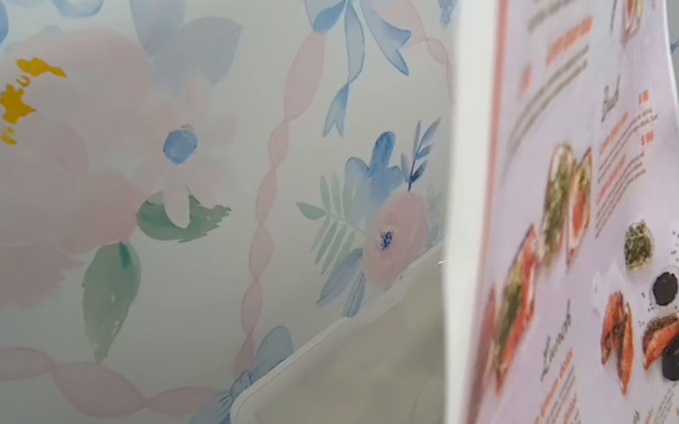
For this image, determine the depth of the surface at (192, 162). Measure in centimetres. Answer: Roughly 53.2 centimetres from the viewpoint.
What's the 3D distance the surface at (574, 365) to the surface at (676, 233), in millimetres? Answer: Roughly 92 millimetres.
